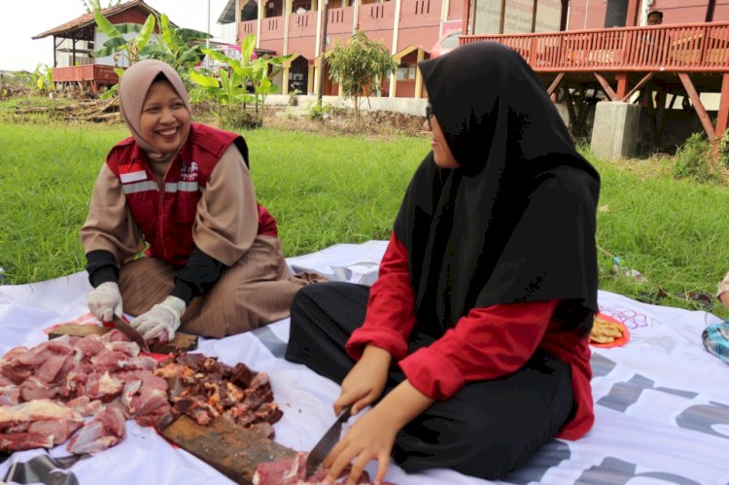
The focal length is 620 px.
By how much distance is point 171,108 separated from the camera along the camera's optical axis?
2.55 m

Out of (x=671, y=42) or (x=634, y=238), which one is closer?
(x=634, y=238)

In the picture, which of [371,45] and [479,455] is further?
[371,45]

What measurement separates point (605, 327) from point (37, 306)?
2.53 metres

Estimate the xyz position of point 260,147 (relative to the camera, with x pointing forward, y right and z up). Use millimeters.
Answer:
(7941, -1344, 1225)

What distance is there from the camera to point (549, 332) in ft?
5.66

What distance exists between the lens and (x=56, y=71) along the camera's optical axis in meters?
20.8

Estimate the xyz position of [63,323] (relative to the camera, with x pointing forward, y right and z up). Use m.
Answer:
(2.64, -1.28, -0.34)

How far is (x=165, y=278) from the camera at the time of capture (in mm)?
2717

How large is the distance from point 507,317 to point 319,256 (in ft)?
7.46

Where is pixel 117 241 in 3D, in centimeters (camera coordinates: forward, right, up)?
(264, -106, 0)

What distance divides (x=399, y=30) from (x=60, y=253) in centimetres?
1536

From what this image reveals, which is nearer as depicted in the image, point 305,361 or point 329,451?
point 329,451

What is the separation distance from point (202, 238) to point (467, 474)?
147 centimetres

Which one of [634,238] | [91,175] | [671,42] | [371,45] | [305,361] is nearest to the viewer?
[305,361]

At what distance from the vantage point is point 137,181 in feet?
8.49

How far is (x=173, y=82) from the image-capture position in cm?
252

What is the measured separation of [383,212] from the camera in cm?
466

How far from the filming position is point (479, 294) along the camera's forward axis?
1600 mm

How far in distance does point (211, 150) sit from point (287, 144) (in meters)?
6.05

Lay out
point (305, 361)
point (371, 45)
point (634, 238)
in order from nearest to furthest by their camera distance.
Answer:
point (305, 361) < point (634, 238) < point (371, 45)

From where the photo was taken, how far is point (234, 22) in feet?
84.4

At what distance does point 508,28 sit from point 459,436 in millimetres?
12660
